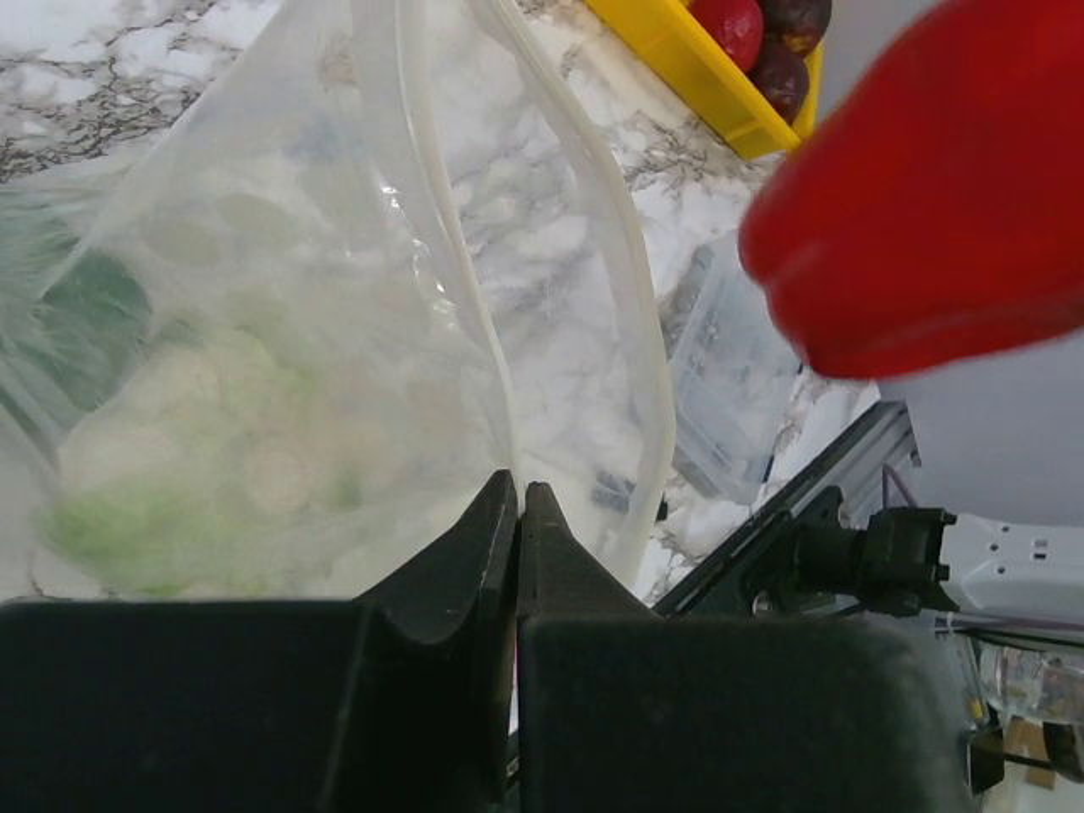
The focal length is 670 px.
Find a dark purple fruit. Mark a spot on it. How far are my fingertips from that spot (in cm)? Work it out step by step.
Where the fingertips would meet: pixel (518, 498), depth ≈ 14.9 cm
Dark purple fruit: pixel (781, 77), depth ≈ 58.4 cm
Forward = object depth − fingertip depth = 58.4 − 14.9 = 43.5 cm
Right of the fingertips ≈ 21.5 cm
Down from the fingertips ≈ -31.9 cm
Straight-line distance = √(forward² + right² + down²) = √(43.5² + 21.5² + (-31.9)²) = 58.1 cm
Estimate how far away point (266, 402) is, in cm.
31.1
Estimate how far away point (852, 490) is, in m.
0.745
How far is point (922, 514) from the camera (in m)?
0.556
